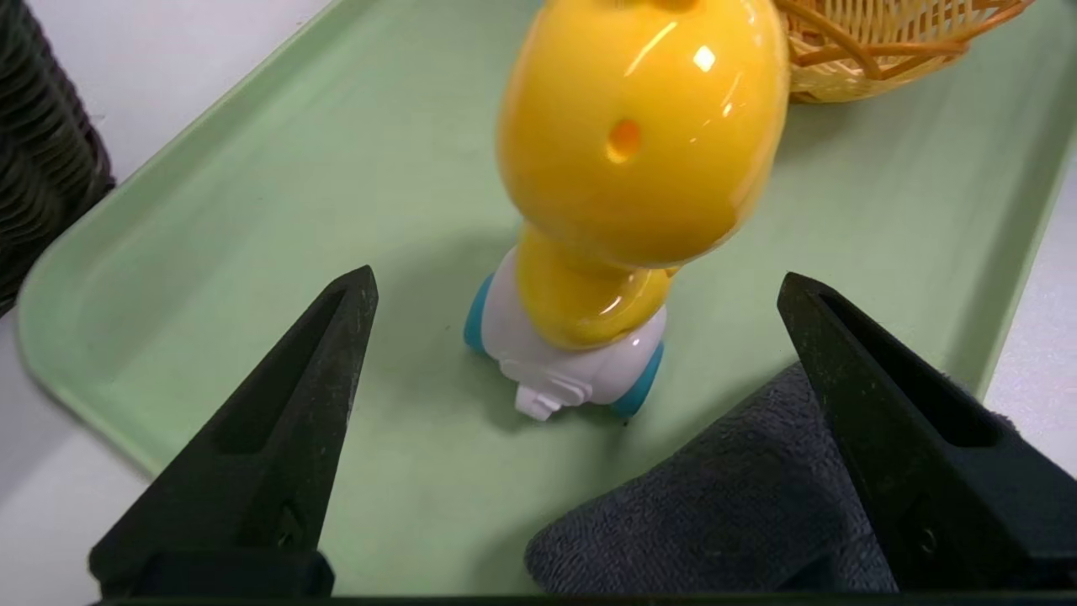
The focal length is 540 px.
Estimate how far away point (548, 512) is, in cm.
15.8
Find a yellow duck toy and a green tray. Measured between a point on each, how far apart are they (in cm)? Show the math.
Yellow duck toy: at (641, 123), depth ≈ 7.4 cm
Green tray: at (326, 175), depth ≈ 19.8 cm
Gap in the image plane ≈ 9.4 cm
Depth gap = 19.8 − 7.4 = 12.4 cm
Total distance = √(gap in the image plane² + depth gap²) = √(9.4² + 12.4²) = 15.6 cm
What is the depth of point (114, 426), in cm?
15.9
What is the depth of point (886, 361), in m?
0.093
